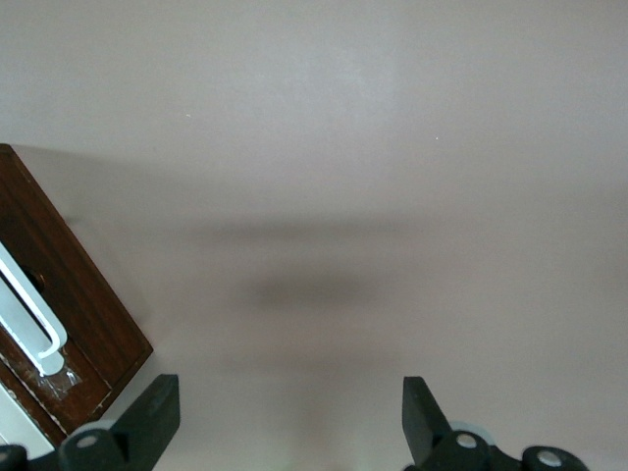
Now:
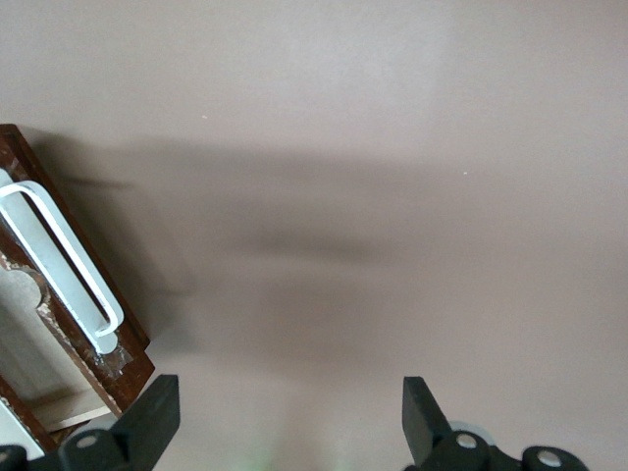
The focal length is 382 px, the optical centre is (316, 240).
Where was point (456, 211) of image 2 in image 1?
[437, 174]
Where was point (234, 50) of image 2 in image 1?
[211, 48]
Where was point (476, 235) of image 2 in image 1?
[460, 196]
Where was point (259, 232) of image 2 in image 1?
[252, 219]
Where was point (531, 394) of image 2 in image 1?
[542, 355]
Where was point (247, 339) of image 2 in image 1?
[252, 333]
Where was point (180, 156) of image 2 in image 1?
[169, 154]
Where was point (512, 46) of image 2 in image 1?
[462, 14]
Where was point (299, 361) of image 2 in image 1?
[307, 350]
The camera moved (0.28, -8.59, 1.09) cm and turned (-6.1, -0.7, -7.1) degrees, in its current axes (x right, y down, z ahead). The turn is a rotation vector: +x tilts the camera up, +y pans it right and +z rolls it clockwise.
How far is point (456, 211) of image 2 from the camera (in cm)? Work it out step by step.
In image 1: (437, 174)
Lens distortion: small
With the camera's turn undone = (437, 174) rotated by (6.1, 0.7, 7.1) degrees = (455, 147)
Disparity in y = 147 - 211 = -64 px
Pixels from centre = 147 - 240 = -93 px
Depth = (focal length × move down - pixels from centre × move ahead) / disparity = (382 × (-8.59) - (-93) × 1.09) / (-64) = (-3281.38 - (-101.37)) / (-64) = -3180.01 / (-64) = 49.7 cm
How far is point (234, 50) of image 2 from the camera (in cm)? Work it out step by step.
In image 1: (211, 48)
Lens distortion: small
With the camera's turn undone = (211, 48) rotated by (6.1, 0.7, 7.1) degrees = (238, -18)
Disparity in y = -18 - 50 = -68 px
Pixels from centre = -18 - 240 = -258 px
Depth = (focal length × move down - pixels from centre × move ahead) / disparity = (382 × (-8.59) - (-258) × 1.09) / (-68) = (-3281.38 - (-281.22)) / (-68) = -3000.16 / (-68) = 44.1 cm
